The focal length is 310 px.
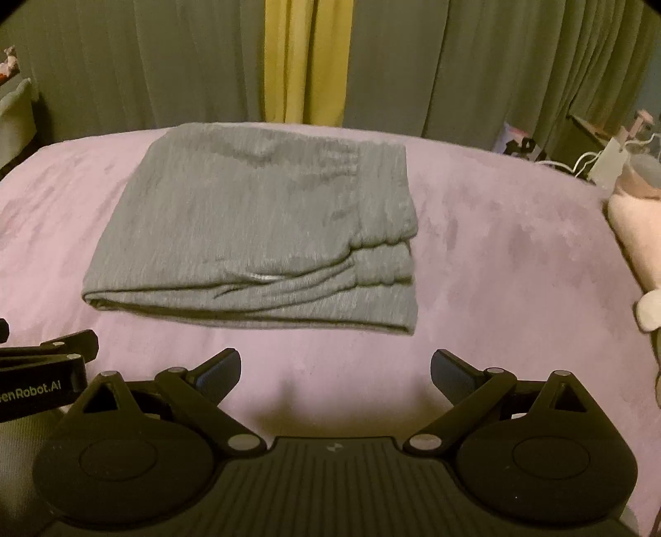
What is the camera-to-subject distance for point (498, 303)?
0.995 ft

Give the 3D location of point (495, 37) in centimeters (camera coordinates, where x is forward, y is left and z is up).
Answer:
(75.6, -57.6, 90.0)

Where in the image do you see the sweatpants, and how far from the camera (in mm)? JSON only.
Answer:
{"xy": [256, 231], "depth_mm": 286}

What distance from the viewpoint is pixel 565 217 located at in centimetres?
41.2

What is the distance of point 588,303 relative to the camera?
31.4 centimetres

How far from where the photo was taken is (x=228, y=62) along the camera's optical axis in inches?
36.14

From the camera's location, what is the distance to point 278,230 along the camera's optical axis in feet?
0.940

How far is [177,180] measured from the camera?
1.011 feet

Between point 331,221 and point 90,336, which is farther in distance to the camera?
point 331,221

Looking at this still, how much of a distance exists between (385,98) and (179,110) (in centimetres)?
88.5

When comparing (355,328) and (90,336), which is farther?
(355,328)

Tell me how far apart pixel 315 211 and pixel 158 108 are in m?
1.311

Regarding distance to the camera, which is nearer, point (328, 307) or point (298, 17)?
point (328, 307)

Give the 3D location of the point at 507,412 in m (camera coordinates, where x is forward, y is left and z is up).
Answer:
(0.079, -0.052, -0.040)

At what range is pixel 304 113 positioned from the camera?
1111 millimetres

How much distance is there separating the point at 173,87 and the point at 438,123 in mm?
1130

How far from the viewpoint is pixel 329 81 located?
1.016m

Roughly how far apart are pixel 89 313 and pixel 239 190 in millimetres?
224
